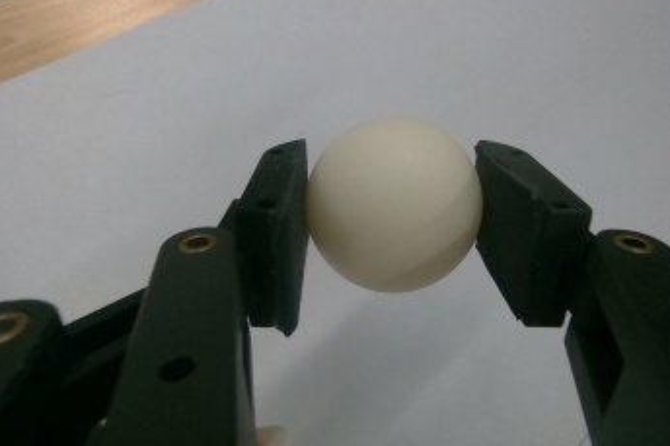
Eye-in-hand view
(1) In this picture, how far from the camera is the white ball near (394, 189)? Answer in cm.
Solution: The white ball near (394, 189) is at a depth of 9.6 centimeters.
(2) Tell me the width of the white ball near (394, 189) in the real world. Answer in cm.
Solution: The true width of the white ball near (394, 189) is 4.4 centimeters.
